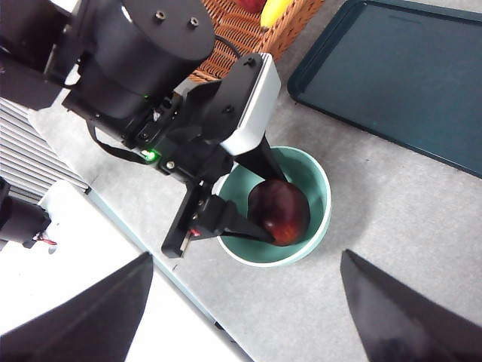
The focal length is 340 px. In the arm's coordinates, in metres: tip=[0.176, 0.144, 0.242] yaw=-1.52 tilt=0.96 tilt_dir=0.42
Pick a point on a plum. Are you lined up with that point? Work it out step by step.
Plum: pixel (279, 207)
Going straight down, the gripper lands at: (362, 324)
Offset right in the picture ≈ -0.042 m
Offset up in the picture ≈ 0.086 m
Picture right, in the arm's axes = (cos(yaw), sin(yaw)) = (cos(-1.52), sin(-1.52)) = (0.051, -0.999)
Picture up, in the arm's axes = (-sin(yaw), cos(yaw)) = (0.999, 0.051)
Move = offset right * picture right + offset up * picture up = -0.042 * (0.051, -0.999) + 0.086 * (0.999, 0.051) = (0.084, 0.046) m
Target = tip + move = (0.176, 0.144) + (0.084, 0.046) = (0.260, 0.190) m
Distance to move = sqrt(0.084^2 + 0.046^2) = 0.096 m
Lined up (within 0.02 m)? 0.096 >= 0.02, so no
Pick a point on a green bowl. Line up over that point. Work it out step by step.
Green bowl: pixel (303, 171)
Going straight down, the gripper lands at: (362, 324)
Offset right in the picture ≈ -0.027 m
Offset up in the picture ≈ 0.137 m
Picture right, in the arm's axes = (cos(yaw), sin(yaw)) = (cos(-1.52), sin(-1.52)) = (0.051, -0.999)
Picture up, in the arm's axes = (-sin(yaw), cos(yaw)) = (0.999, 0.051)
Move = offset right * picture right + offset up * picture up = -0.027 * (0.051, -0.999) + 0.137 * (0.999, 0.051) = (0.135, 0.034) m
Target = tip + move = (0.176, 0.144) + (0.135, 0.034) = (0.311, 0.178) m
Distance to move = sqrt(0.135^2 + 0.034^2) = 0.139 m
Lined up already (within 0.02 m)? 0.139 >= 0.02, so no
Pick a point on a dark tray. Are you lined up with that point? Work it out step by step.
Dark tray: pixel (392, 68)
Going straight down, the gripper lands at: (362, 324)
Offset right in the picture ≈ 0.075 m
Offset up in the picture ≈ 0.255 m
Picture right, in the arm's axes = (cos(yaw), sin(yaw)) = (cos(-1.52), sin(-1.52)) = (0.051, -0.999)
Picture up, in the arm's axes = (-sin(yaw), cos(yaw)) = (0.999, 0.051)
Move = offset right * picture right + offset up * picture up = 0.075 * (0.051, -0.999) + 0.255 * (0.999, 0.051) = (0.259, -0.062) m
Target = tip + move = (0.176, 0.144) + (0.259, -0.062) = (0.435, 0.082) m
Distance to move = sqrt(0.259^2 + (-0.062)^2) = 0.266 m
Lined up (within 0.02 m)? 0.266 >= 0.02, so no
